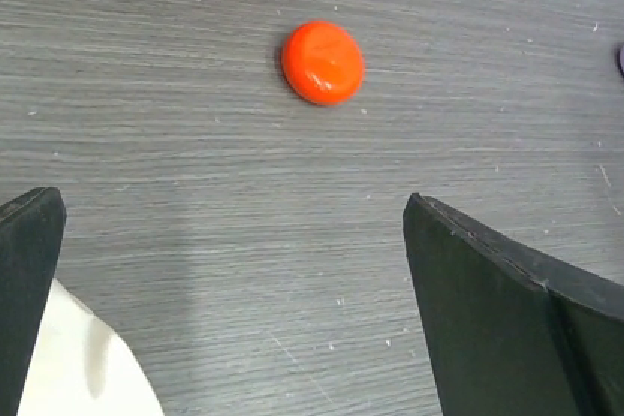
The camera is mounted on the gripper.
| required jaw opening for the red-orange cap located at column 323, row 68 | 5 centimetres |
